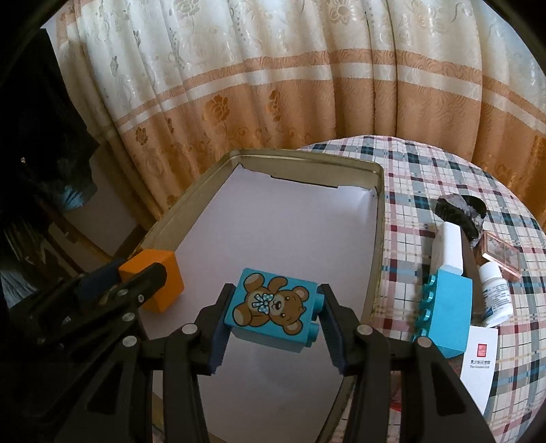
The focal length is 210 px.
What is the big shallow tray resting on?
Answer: The tray is resting on a checked cloth.
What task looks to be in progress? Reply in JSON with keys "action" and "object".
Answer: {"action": "holding a block over a tray", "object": "block with a teddy bear picture"}
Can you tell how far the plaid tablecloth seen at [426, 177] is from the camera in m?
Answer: 0.246 meters
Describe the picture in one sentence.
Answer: A black gripper holds a teal block with a bear picture over a white-bottomed tray, with an orange block at the left, small items on the right and curtains behind.
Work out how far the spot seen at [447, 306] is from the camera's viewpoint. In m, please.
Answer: 0.109 meters
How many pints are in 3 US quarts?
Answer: There are 6 US pints in 3 US quarts.
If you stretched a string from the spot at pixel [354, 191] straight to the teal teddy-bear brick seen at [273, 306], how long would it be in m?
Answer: 0.194 meters
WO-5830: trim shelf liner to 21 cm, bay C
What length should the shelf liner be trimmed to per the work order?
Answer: 21 cm
